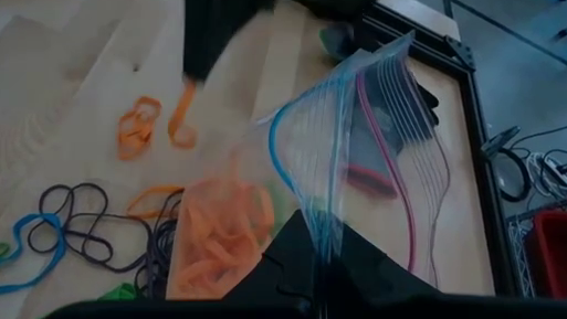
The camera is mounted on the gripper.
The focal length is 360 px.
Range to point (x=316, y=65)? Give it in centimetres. around 50.8 cm
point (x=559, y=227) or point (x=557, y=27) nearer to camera point (x=559, y=227)
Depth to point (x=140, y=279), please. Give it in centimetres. around 28.6 cm
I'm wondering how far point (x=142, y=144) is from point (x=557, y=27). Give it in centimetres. around 433.5 cm
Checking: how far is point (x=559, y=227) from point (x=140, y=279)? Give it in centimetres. around 134.7 cm
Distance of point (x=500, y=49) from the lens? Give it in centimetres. around 274.7 cm
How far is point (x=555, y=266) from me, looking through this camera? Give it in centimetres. around 111.2 cm
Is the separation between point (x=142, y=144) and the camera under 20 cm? no
